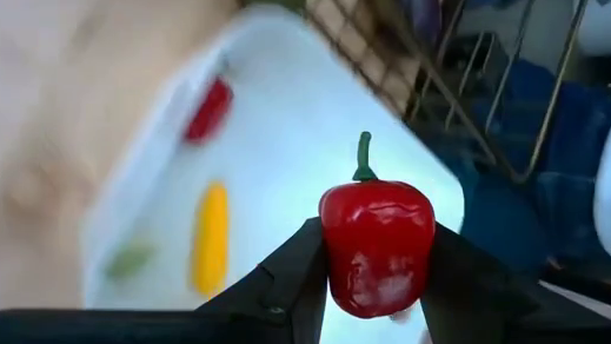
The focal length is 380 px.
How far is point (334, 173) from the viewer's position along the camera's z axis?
281 mm

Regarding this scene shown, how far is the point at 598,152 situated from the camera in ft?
1.770

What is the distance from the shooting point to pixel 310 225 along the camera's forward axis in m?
0.098

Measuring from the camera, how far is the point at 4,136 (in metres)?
0.161

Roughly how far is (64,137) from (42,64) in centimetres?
3.2

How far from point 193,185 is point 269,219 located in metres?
0.057

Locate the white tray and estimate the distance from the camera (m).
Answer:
[297, 106], 0.248 m

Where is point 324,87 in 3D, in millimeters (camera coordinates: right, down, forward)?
(10, -45, 206)

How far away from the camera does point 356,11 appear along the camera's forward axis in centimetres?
27.1

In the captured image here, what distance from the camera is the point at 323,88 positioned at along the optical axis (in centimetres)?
20.8

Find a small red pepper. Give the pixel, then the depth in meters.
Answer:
(379, 246), 0.084 meters

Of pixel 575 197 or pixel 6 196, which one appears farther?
pixel 575 197

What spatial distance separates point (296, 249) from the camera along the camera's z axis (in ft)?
0.270

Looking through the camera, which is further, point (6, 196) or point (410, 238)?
point (6, 196)

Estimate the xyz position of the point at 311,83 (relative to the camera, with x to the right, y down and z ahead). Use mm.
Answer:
(4, -49, 209)

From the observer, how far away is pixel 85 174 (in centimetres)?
18.1

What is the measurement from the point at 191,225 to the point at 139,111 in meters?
0.068

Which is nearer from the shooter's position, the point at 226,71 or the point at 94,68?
the point at 94,68

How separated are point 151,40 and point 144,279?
123 millimetres
